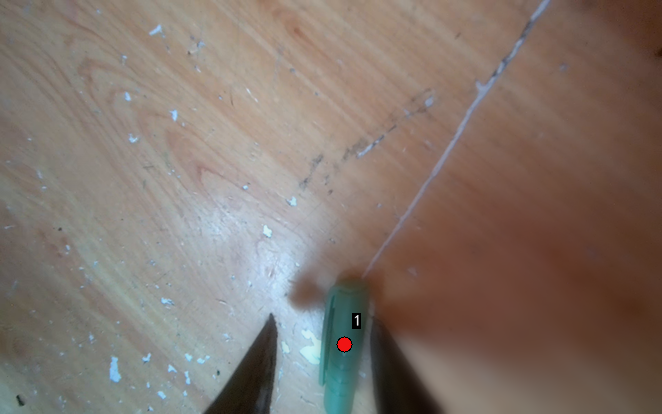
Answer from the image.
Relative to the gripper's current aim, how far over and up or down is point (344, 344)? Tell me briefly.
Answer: 0.9 centimetres right and 0.2 centimetres down, roughly.
